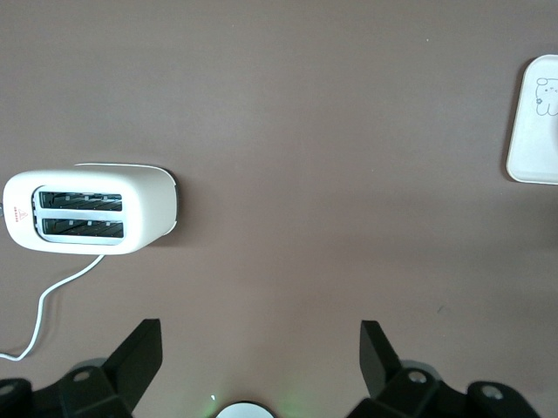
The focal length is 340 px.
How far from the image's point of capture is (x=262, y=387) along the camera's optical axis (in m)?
0.730

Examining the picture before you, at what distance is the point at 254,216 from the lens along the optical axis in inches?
26.02

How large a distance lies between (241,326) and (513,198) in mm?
592

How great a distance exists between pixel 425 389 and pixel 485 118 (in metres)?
0.646

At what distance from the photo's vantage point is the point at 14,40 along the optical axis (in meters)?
0.620

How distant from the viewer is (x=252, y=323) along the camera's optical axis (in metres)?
0.703

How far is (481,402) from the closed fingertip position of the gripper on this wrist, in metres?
0.098

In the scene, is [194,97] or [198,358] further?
[198,358]

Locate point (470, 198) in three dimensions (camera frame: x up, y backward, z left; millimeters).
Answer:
(28, -636, -357)

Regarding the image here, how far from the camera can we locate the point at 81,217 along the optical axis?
1.770 ft

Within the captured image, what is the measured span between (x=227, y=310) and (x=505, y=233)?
570mm

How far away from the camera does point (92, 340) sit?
0.728 meters

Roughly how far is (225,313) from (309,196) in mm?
299

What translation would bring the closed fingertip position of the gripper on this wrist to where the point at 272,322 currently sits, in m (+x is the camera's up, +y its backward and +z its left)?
(-0.166, -0.536, 0.009)

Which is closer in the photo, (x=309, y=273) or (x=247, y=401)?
(x=309, y=273)

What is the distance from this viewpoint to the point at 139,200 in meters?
0.513

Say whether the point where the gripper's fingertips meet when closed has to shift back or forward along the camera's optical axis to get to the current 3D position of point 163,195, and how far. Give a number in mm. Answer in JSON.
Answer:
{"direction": "forward", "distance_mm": 429}

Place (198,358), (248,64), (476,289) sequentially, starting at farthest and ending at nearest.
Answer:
(198,358), (476,289), (248,64)

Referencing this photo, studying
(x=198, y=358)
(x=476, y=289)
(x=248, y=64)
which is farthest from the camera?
(x=198, y=358)

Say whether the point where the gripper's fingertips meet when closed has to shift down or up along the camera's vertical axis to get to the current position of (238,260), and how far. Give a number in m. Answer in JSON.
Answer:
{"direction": "down", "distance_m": 0.034}

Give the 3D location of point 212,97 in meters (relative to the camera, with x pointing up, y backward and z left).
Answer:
(0.214, -0.623, 0.128)

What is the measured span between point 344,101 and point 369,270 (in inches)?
12.91

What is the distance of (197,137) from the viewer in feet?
2.093

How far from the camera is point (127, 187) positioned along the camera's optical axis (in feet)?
1.671

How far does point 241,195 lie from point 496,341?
1.968 feet

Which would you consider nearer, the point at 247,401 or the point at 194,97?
the point at 194,97

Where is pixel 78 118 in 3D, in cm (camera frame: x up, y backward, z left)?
(18.0, -64.2, 39.0)
